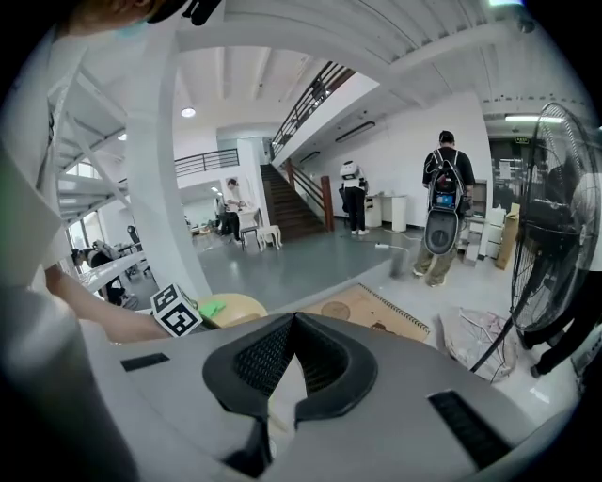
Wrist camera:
<question>The surface at (259, 126) — depth?
A: 9.51 metres
B: 17.04 metres
C: 2.96 metres
D: 5.31 metres</question>
<answer>D</answer>
<question>Please compute the straight-line distance between the surface at (259, 126) and the surface at (330, 152).
A: 11.43 metres
B: 19.71 metres
C: 6.63 metres
D: 3.84 metres</question>
<answer>D</answer>
<question>closer to camera: the surface at (308, 246) or the surface at (330, 152)?
A: the surface at (330, 152)
B: the surface at (308, 246)</question>
<answer>B</answer>
